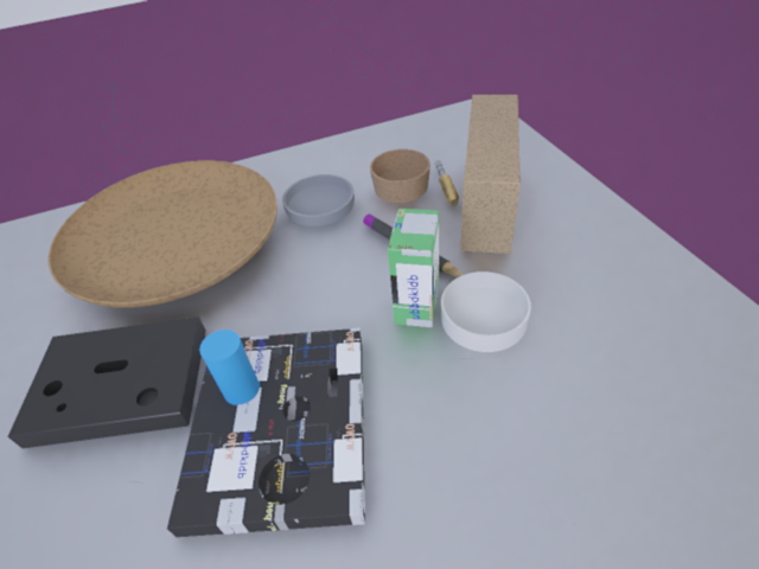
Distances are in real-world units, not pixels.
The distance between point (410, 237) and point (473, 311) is 81 mm.
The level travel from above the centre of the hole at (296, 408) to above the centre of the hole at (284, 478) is 43 mm.
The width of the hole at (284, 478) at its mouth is 28 mm.
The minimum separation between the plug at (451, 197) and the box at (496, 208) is 5 mm.
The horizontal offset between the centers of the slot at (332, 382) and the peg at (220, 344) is 57 mm.
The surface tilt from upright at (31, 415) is 90 degrees.
